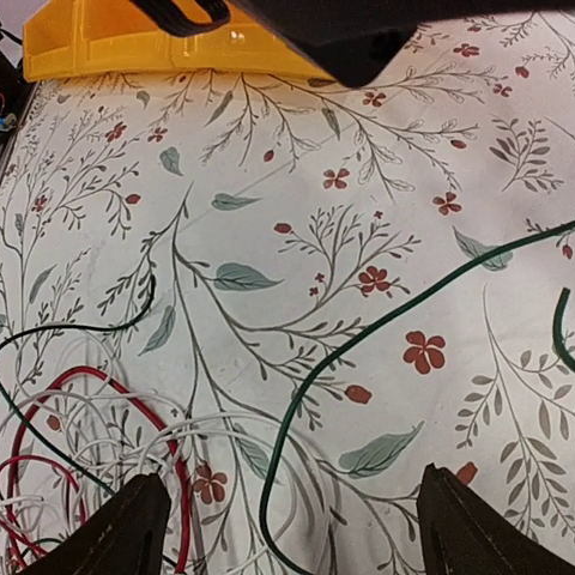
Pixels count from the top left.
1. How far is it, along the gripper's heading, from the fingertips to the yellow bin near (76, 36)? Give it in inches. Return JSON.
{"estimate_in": 10.8}
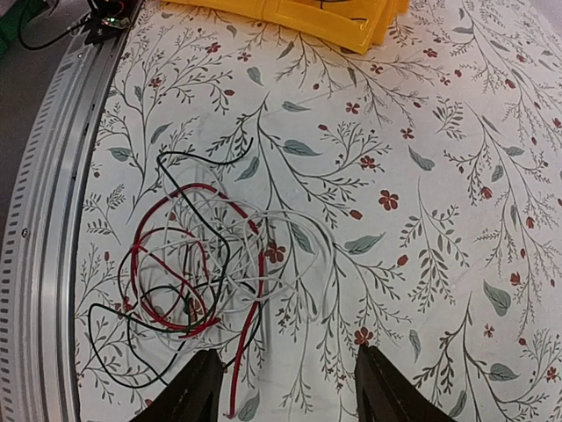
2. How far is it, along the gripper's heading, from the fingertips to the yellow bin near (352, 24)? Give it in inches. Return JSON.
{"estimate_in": 9.0}
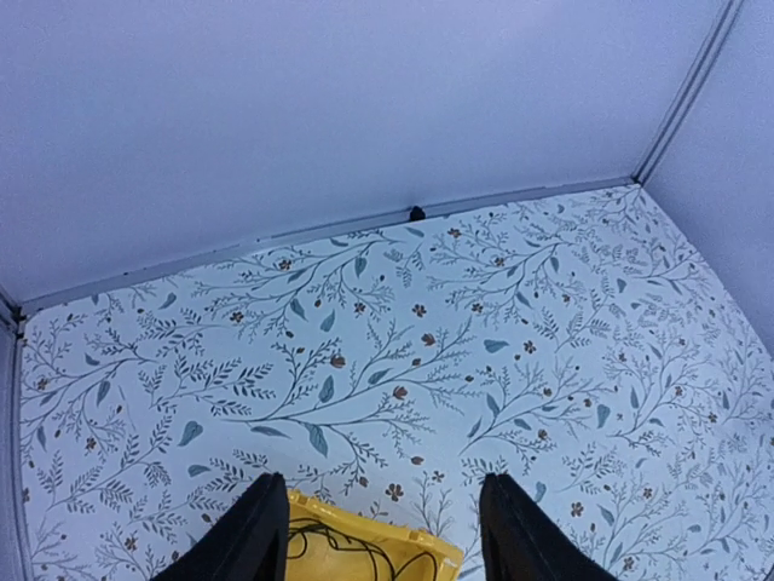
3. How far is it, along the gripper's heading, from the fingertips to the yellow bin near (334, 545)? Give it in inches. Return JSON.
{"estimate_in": 4.9}
